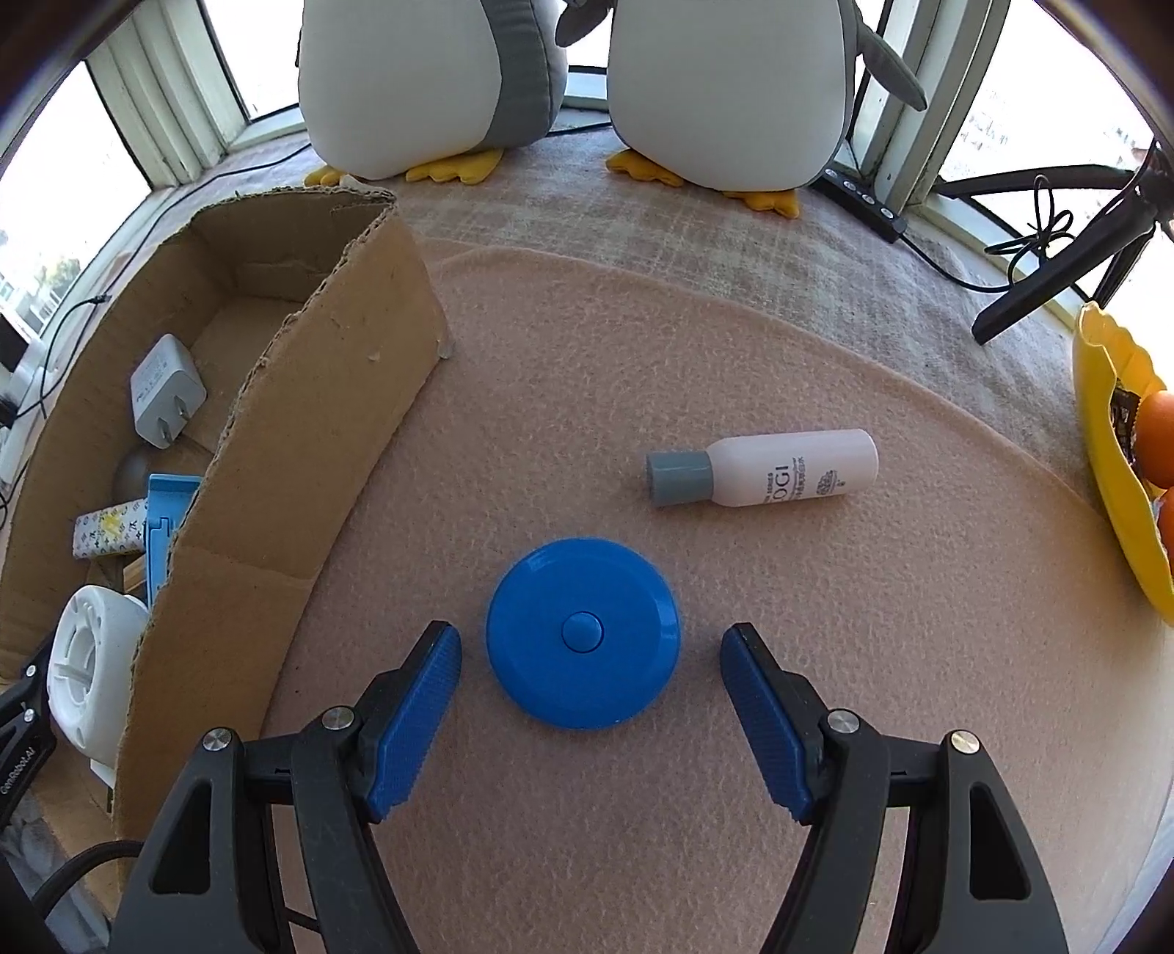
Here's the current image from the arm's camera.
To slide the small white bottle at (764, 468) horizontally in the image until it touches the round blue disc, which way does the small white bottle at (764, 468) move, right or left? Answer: left
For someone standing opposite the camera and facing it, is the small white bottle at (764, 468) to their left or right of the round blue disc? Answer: left
